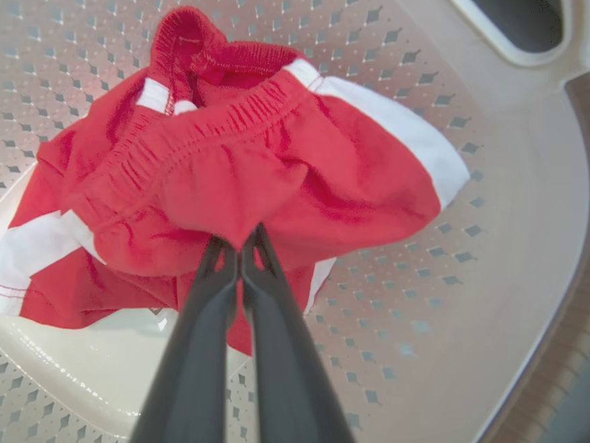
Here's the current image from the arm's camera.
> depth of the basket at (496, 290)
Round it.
0.13 meters
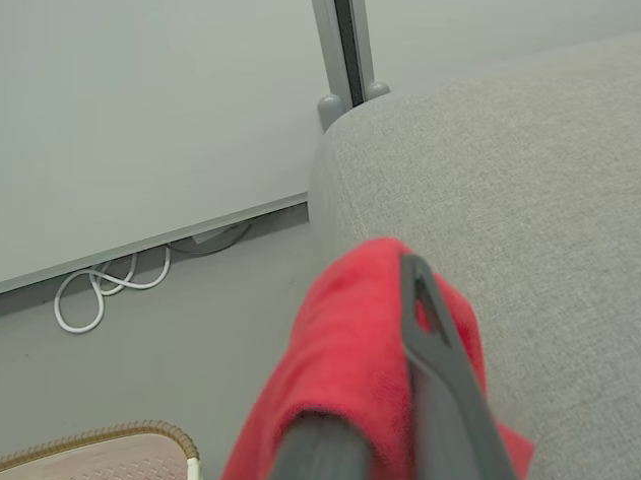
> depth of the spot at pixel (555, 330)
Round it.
0.24 meters
